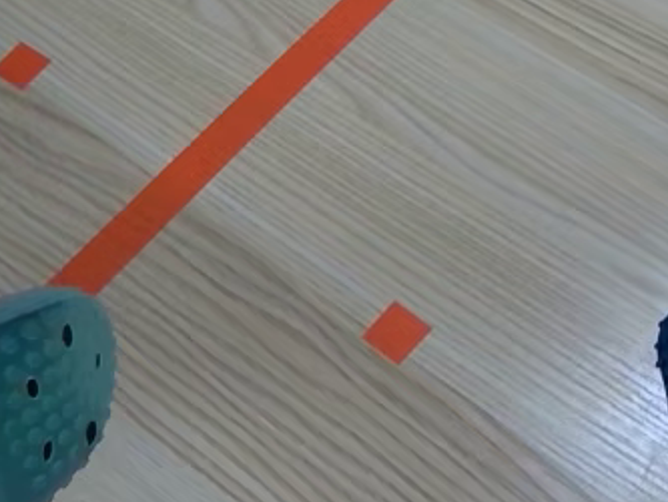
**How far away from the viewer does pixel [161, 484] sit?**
29.3 centimeters

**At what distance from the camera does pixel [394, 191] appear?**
33.7 centimeters

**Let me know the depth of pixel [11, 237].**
34.7 centimeters

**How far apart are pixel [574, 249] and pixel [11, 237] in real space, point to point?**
23.3 centimeters

